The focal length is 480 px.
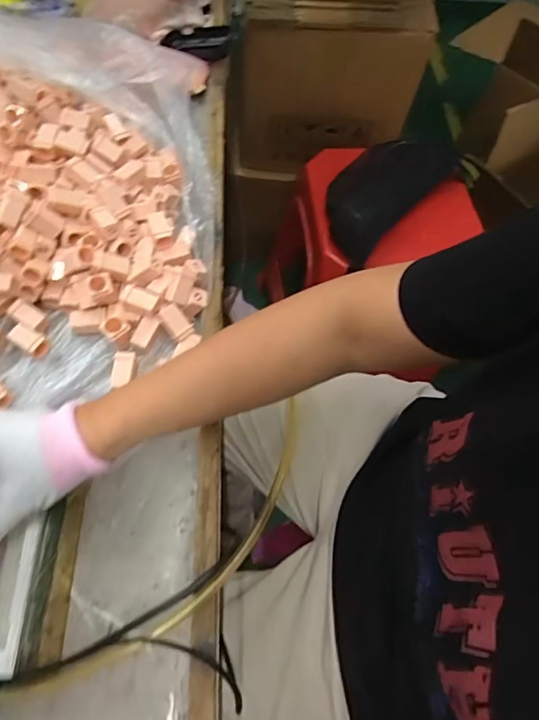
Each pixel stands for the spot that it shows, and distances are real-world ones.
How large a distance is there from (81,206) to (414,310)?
0.355 meters

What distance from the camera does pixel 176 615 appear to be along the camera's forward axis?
1.239 feet

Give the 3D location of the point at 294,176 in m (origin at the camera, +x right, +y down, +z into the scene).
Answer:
(0.052, -0.402, 0.994)

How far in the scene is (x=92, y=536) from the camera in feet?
1.396

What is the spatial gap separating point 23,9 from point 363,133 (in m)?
0.617

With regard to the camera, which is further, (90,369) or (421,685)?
(90,369)

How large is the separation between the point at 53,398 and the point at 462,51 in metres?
1.469

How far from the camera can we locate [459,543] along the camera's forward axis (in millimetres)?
306

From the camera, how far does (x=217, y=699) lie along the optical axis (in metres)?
0.374

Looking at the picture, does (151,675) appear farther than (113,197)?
No

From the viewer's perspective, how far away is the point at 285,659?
477 millimetres

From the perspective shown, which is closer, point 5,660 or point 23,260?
point 5,660

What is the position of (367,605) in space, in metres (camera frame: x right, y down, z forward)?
(0.072, 0.177, 0.396)

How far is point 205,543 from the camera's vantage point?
0.403m

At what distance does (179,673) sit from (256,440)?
222 mm

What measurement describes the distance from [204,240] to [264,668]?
15.81 inches

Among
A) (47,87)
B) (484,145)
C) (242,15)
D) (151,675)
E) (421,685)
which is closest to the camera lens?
(421,685)

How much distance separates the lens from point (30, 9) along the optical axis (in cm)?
67.0

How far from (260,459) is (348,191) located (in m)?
0.456

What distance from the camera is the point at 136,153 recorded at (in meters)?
0.553

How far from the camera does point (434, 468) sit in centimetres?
32.9

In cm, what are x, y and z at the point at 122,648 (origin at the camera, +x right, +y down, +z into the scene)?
(-10.4, 19.5, 36.7)

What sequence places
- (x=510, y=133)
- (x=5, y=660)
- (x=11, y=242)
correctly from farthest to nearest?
1. (x=510, y=133)
2. (x=11, y=242)
3. (x=5, y=660)
